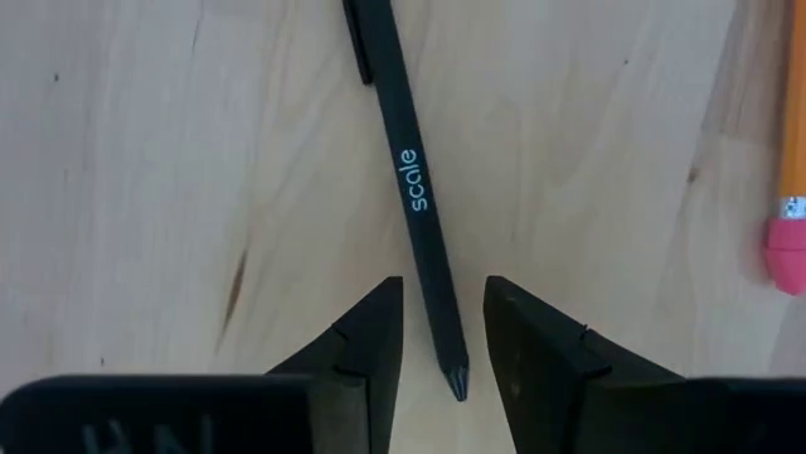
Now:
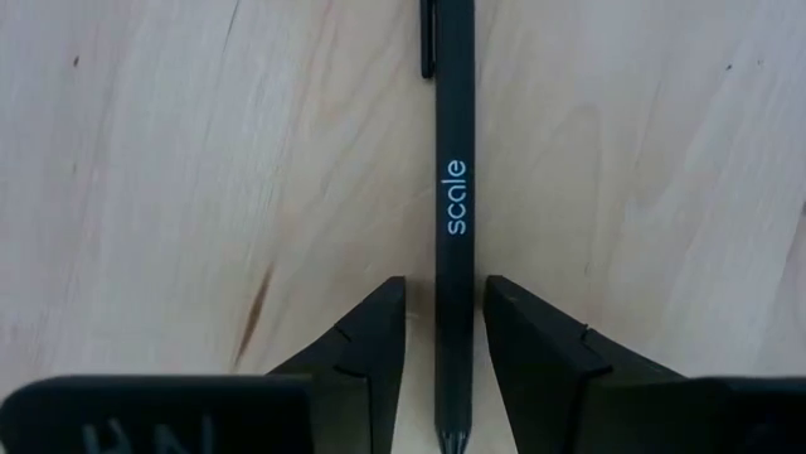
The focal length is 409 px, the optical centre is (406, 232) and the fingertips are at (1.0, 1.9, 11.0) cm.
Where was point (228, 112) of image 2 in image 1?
[201, 119]
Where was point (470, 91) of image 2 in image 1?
[402, 93]
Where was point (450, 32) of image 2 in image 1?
[382, 46]
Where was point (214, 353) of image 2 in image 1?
[202, 334]
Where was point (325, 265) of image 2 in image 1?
[294, 245]
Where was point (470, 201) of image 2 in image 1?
[426, 182]
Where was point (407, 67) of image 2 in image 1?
[350, 73]
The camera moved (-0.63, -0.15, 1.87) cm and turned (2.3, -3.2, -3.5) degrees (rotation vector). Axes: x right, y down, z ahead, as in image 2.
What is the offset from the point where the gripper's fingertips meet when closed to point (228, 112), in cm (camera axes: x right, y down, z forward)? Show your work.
Match in image 1: (201, 119)
Lens distortion: small, but there's too little parallax to triangulate reliably
Depth by eye ≈ 9.9 cm
Right of the camera = (x - centre x) * depth / focal length = (228 - 406) * 9.9 / 409 = -4.3 cm
Down from the camera = (y - centre y) * depth / focal length = (112 - 232) * 9.9 / 409 = -2.9 cm
From the fingertips = (right, down, depth) - fingertips = (-4.3, -2.9, 9.9) - (1.0, 1.9, 11.0) = (-5.3, -4.8, -1.1) cm
Between the fingers? no
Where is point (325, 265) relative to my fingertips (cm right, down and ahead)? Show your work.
Match in image 1: (294, 245)
Lens distortion: small
Without the rotation = (294, 245) rotated by (-2.3, 3.2, 3.5) degrees = (317, 255)
Parallax in y = 255 - 265 = -10 px
Pixels from centre = 255 - 232 = 23 px
Depth = (focal length * move down - pixels from centre * move ahead) / parallax = (409 * (-0.15) - 23 * 1.87) / (-10) = (-61.35 - 43.01) / (-10) = -104.36 / (-10) = 10.4 cm
Right of the camera = (x - centre x) * depth / focal length = (325 - 406) * 10.4 / 409 = -2.1 cm
Down from the camera = (y - centre y) * depth / focal length = (265 - 232) * 10.4 / 409 = 0.8 cm
From the fingertips = (right, down, depth) - fingertips = (-2.1, 0.8, 10.4) - (1.0, 1.9, 11.0) = (-3.1, -1.1, -0.6) cm
Between the fingers? maybe
